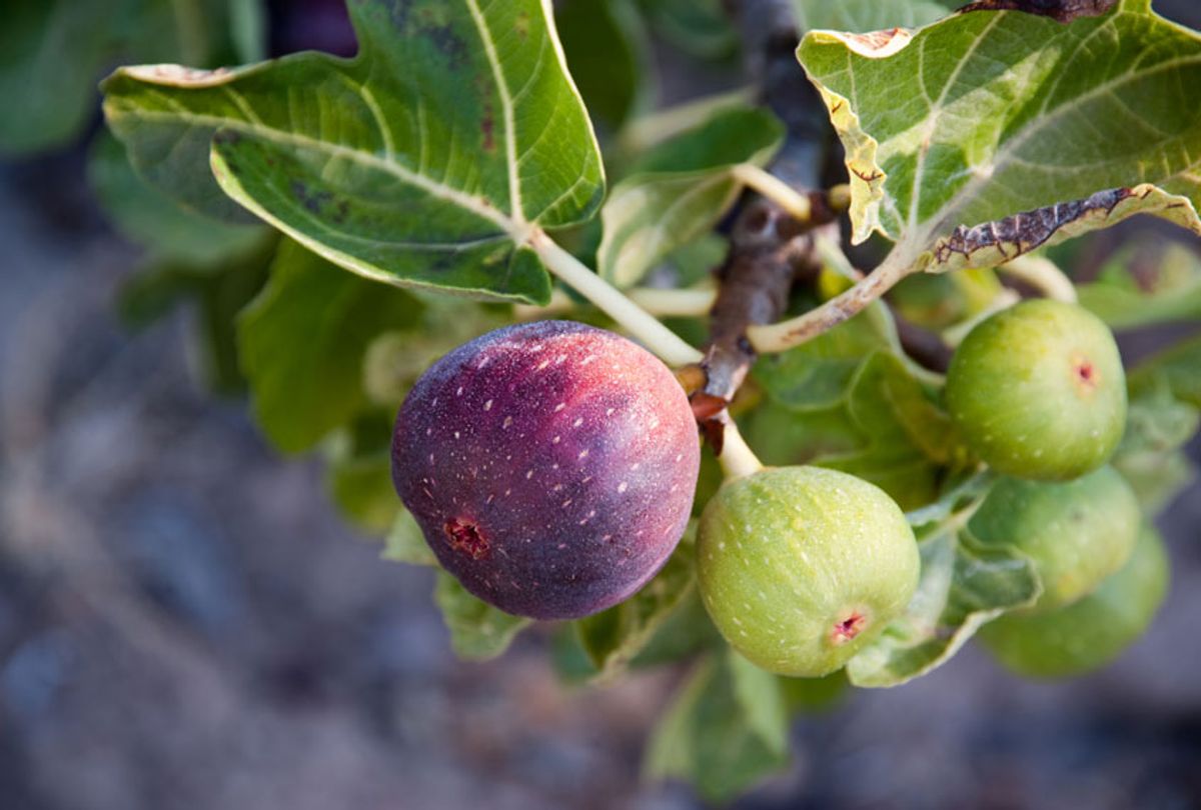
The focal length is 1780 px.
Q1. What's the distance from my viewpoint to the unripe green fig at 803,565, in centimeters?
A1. It's about 27.8 cm away.

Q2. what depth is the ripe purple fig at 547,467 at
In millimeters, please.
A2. 267 mm or so.

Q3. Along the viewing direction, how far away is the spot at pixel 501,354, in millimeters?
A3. 280 mm from the camera.

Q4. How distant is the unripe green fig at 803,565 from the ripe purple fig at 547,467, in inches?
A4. 1.7 in

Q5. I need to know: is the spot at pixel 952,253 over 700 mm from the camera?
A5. Nope.

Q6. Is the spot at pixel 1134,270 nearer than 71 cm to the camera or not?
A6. Yep.

